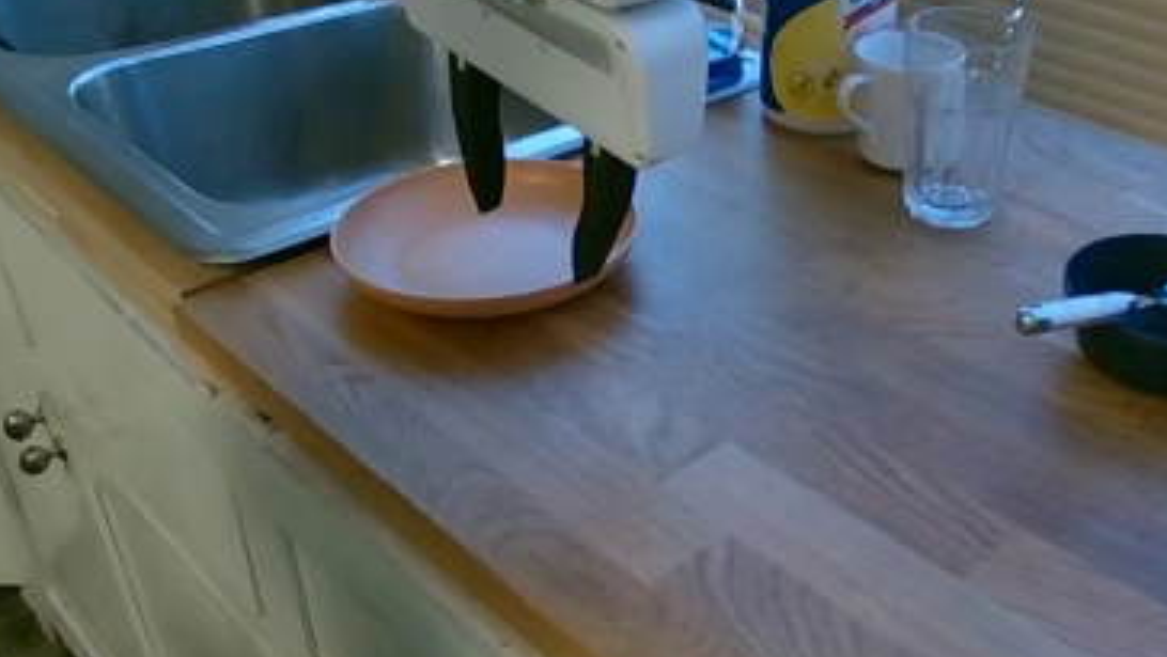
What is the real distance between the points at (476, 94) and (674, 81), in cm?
15.5
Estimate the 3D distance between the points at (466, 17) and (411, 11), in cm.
5.0
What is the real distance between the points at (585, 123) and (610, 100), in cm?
2.5
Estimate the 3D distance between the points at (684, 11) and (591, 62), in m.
0.051
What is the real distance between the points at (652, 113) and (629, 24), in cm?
4.1
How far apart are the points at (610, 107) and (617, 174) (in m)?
0.049
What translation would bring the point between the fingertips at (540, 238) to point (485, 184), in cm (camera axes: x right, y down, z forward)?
-3.1, -3.1, 0.5
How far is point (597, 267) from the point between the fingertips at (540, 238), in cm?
5.0
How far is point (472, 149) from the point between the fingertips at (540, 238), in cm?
6.1
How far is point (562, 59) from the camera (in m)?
0.595
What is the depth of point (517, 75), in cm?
62.5
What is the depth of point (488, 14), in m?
0.624
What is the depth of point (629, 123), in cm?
57.7
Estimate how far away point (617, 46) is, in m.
0.564
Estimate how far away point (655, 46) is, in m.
0.549
